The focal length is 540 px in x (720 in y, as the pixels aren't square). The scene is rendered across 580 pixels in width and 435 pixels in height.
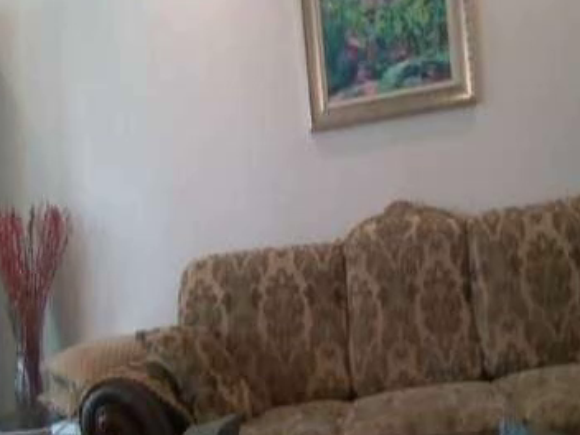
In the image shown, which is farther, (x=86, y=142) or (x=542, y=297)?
(x=86, y=142)

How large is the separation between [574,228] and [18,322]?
2.521m

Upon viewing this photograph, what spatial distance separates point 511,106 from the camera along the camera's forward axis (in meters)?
2.479

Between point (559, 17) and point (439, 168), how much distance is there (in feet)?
2.542

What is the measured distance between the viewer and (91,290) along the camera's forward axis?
2.789 m

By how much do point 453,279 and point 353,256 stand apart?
1.426 ft

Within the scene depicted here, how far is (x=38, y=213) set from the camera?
2831 mm

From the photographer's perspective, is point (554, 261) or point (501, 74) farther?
point (501, 74)

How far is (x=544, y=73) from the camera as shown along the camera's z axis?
8.060ft

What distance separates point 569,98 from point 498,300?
88.3 cm

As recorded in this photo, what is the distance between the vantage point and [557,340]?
2012 mm

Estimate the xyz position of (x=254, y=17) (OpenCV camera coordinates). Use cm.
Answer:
(-16.6, -74.2, 272.0)

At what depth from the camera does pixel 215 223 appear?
8.867 feet

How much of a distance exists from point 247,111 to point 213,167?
0.888 ft

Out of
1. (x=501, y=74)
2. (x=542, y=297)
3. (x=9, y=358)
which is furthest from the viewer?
(x=9, y=358)

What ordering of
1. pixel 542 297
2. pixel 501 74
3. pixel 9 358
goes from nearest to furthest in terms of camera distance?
pixel 542 297, pixel 501 74, pixel 9 358

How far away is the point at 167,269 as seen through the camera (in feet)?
8.953

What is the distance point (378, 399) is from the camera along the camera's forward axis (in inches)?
77.49

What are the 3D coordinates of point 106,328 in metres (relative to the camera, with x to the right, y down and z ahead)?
(-0.918, 0.423, 2.764)

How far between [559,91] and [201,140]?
1738 millimetres

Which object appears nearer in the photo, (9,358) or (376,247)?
(376,247)

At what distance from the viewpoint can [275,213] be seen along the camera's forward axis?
2.654m

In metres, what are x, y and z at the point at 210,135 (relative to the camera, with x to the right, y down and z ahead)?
(-0.389, -0.303, 2.732)
